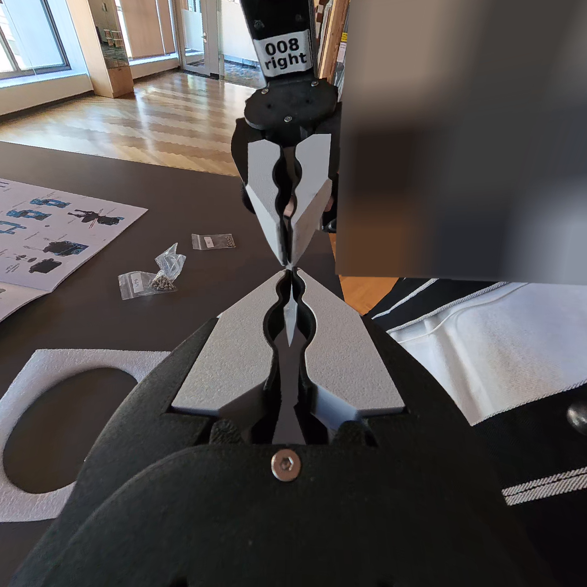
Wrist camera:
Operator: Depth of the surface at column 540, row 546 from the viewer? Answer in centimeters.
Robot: 11 cm.
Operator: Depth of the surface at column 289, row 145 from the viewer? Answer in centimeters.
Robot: 20 cm.
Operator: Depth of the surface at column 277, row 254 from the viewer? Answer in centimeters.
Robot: 16 cm.
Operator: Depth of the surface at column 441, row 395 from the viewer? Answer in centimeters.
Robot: 7 cm.
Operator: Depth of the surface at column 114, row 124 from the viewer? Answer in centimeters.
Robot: 374 cm.
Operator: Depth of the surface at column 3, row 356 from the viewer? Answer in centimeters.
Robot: 23 cm.
